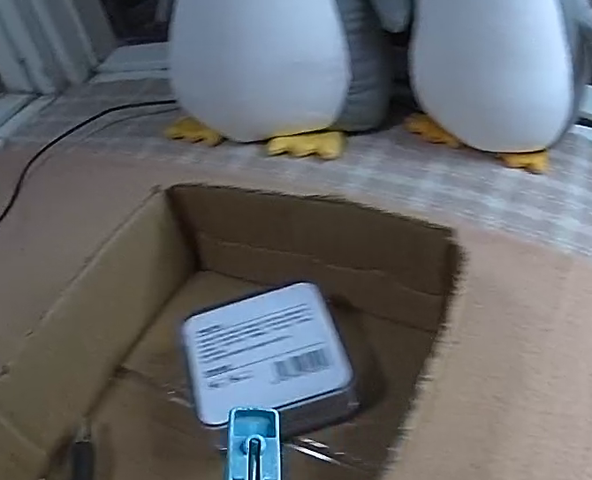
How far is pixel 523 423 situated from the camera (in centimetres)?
22.3

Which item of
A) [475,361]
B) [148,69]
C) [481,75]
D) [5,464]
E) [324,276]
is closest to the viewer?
[5,464]

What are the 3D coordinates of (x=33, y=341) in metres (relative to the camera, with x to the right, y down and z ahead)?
(-0.121, 0.042, 0.228)

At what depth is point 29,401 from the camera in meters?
0.226

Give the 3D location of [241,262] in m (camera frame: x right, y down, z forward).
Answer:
(-0.030, 0.013, 0.306)

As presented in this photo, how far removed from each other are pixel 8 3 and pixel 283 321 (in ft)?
1.804

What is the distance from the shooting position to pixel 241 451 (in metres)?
0.121

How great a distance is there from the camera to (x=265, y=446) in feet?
0.400

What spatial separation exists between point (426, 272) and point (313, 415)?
8.3 centimetres

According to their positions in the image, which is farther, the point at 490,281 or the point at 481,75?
the point at 481,75

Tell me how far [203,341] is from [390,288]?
0.093 metres

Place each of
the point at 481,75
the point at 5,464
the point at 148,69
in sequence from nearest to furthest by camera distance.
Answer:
the point at 5,464
the point at 481,75
the point at 148,69

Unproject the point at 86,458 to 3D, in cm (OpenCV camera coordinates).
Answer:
(-9.7, 9.7, 22.3)

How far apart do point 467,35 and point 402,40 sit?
7.7cm

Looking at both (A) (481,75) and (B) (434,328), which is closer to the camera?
(B) (434,328)

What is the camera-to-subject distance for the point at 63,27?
583 mm

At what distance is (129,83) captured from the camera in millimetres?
595

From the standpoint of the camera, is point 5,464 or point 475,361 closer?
point 5,464

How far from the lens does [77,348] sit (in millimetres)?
252

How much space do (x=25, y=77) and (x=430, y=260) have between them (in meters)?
0.581

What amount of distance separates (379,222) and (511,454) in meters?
0.118

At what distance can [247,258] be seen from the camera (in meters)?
0.301

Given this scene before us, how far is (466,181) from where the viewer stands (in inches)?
14.25
